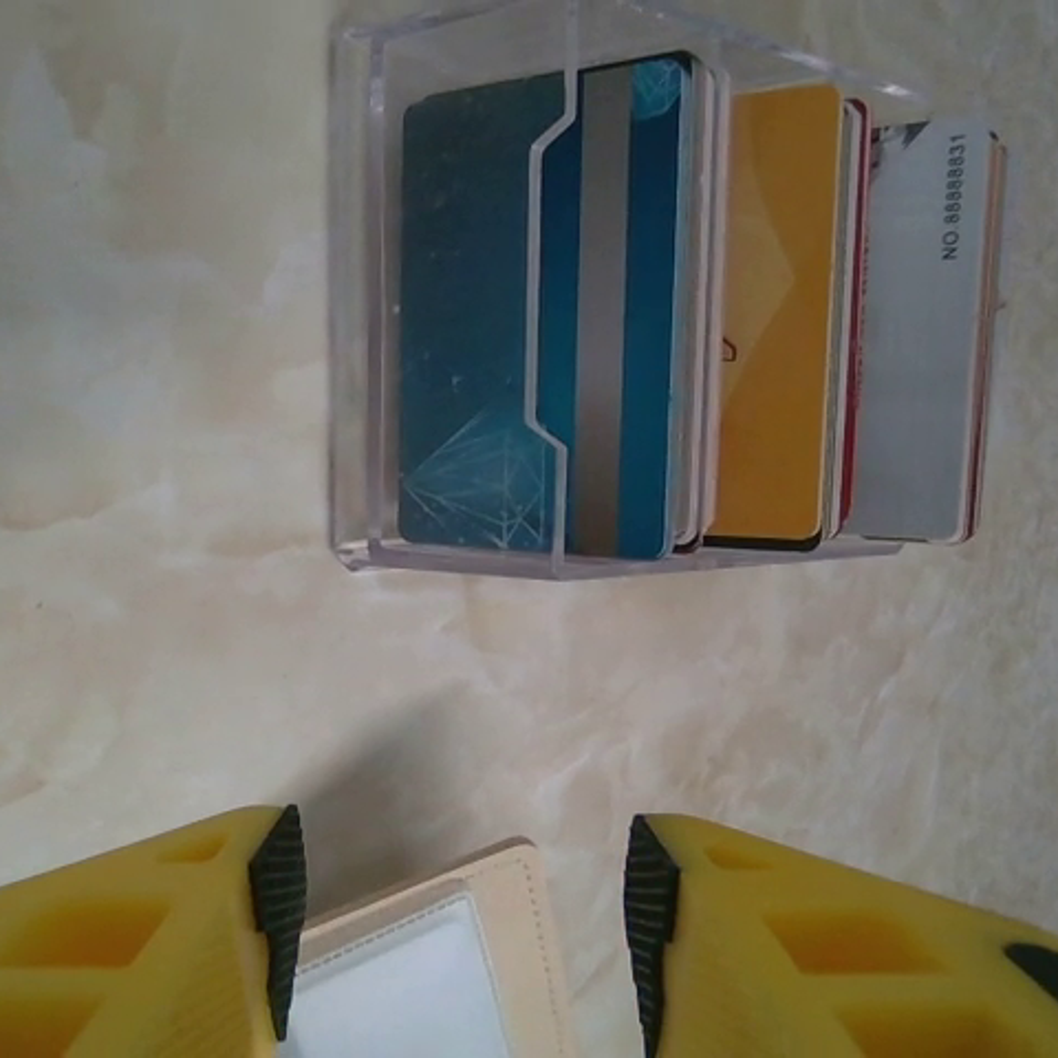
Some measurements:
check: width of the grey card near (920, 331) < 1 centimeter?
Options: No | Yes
No
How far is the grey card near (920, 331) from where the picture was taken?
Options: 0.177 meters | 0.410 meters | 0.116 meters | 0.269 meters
0.177 meters
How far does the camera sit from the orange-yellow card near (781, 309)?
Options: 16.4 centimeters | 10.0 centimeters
16.4 centimeters
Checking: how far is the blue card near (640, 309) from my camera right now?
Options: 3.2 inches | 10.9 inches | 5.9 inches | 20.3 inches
5.9 inches
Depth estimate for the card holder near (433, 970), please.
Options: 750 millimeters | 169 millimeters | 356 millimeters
169 millimeters
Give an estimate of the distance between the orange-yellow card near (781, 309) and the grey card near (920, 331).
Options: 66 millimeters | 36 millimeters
36 millimeters
